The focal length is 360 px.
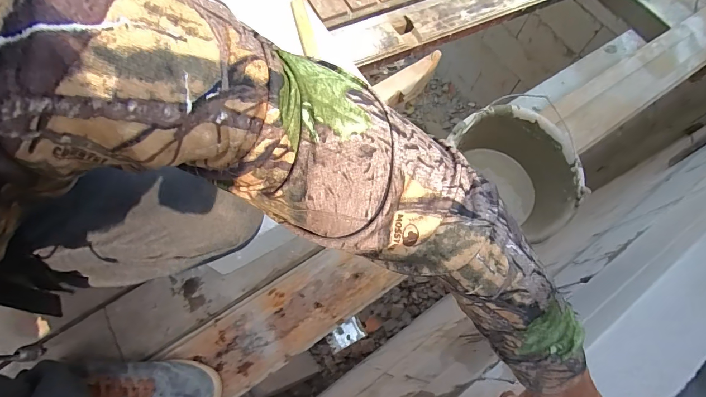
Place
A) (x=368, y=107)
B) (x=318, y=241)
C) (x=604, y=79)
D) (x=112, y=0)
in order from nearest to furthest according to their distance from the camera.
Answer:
1. (x=112, y=0)
2. (x=368, y=107)
3. (x=318, y=241)
4. (x=604, y=79)

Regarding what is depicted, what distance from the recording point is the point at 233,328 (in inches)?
24.78

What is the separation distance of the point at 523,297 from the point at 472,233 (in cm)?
6.7

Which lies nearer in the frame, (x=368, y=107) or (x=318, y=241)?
(x=368, y=107)

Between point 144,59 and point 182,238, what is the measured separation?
279 mm

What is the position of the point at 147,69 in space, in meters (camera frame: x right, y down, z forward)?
(-0.075, -0.047, 0.130)

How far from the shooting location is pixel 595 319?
0.485 metres

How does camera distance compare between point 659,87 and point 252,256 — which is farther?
point 659,87

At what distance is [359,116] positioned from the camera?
0.187 meters

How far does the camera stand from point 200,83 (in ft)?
0.459

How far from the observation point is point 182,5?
0.452 feet

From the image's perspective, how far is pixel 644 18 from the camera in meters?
1.153

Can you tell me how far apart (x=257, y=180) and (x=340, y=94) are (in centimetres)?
6.2

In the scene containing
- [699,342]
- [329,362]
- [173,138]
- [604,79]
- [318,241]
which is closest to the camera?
[173,138]

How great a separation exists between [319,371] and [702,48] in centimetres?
266.7

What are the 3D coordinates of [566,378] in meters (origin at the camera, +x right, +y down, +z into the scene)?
(0.174, 0.147, 0.291)

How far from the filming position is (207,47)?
5.55 inches

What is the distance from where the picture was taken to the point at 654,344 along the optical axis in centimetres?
47.1

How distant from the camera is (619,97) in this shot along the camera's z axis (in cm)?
86.1

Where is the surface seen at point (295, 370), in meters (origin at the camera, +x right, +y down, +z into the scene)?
(-0.373, 1.121, 2.334)

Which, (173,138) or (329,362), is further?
(329,362)

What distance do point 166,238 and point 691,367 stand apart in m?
0.650

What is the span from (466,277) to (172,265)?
341 mm
